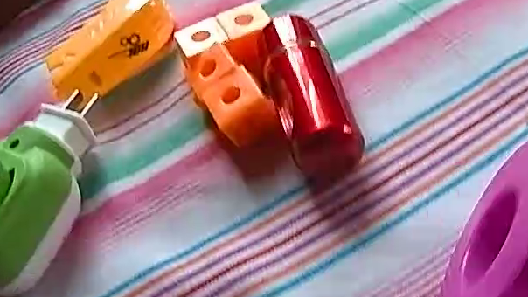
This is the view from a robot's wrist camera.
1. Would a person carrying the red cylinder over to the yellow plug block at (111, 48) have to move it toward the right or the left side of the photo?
Left.
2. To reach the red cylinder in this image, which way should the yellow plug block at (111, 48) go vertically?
Down.
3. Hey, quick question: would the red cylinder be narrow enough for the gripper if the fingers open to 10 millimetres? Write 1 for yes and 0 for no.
0
